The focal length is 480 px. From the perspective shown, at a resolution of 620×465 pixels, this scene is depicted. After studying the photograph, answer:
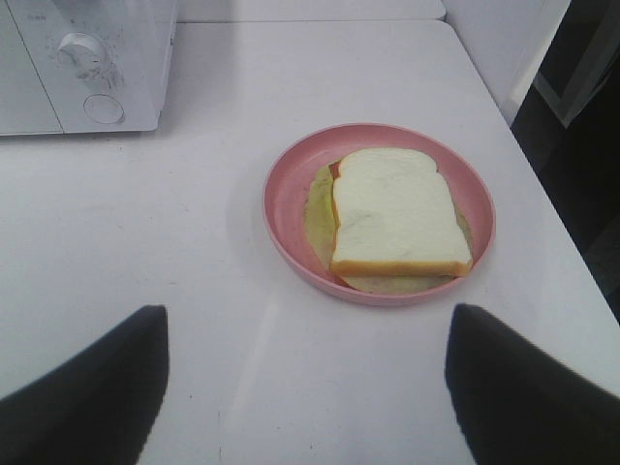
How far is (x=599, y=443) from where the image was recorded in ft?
0.21

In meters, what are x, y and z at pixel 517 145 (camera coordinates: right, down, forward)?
(0.228, -0.075, 0.536)

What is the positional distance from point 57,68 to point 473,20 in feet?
1.66

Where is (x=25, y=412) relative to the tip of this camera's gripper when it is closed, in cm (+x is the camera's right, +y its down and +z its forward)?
(-4.2, -0.2, -4.9)

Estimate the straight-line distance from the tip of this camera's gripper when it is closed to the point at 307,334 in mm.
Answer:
265

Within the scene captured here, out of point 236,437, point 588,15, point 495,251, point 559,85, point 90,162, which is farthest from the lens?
point 559,85

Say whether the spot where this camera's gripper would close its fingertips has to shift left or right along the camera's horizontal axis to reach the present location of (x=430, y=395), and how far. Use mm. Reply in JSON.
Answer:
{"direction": "right", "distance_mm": 86}

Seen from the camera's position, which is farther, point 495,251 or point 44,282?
point 495,251

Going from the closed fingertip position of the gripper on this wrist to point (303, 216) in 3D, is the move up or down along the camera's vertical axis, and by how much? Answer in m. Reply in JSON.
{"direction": "up", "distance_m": 0.029}

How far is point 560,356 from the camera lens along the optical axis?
37.5 centimetres

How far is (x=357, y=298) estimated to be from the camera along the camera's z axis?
0.38m

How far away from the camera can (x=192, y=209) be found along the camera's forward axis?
457 mm

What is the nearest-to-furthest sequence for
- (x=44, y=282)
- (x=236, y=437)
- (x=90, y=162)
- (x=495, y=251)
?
(x=236, y=437), (x=44, y=282), (x=495, y=251), (x=90, y=162)

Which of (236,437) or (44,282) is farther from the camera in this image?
(44,282)

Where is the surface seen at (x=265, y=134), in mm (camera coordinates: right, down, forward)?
(-49, -87, 530)

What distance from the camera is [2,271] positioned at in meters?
0.41

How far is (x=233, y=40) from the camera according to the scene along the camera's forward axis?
648mm

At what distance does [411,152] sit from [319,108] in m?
0.16

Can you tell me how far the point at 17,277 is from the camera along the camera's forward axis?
40.4 cm

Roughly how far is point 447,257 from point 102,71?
336 mm

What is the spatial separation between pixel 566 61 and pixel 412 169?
1702 millimetres

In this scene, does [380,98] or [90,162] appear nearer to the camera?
[90,162]

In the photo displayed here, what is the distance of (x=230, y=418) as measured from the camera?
0.34 m

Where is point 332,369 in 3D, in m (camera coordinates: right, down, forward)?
(0.017, 0.116, 0.360)

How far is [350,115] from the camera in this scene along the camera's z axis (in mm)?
557

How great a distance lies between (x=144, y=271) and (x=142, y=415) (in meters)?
0.33

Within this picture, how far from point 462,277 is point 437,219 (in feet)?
0.16
